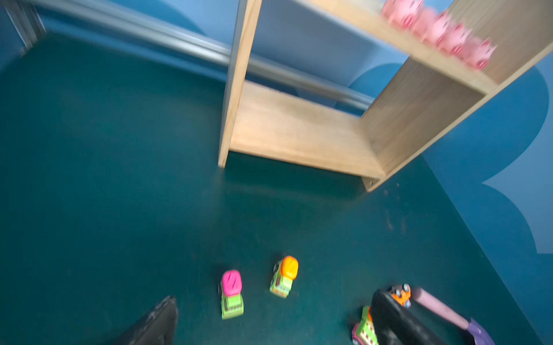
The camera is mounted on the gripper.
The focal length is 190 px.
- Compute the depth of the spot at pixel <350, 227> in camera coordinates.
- 42.5 centimetres
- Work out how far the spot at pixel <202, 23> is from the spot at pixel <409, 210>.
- 68.8 centimetres
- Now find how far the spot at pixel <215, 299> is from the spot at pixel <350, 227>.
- 30.2 centimetres
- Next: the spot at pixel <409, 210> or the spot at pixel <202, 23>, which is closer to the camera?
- the spot at pixel <202, 23>
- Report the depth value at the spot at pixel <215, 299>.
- 27.0 centimetres
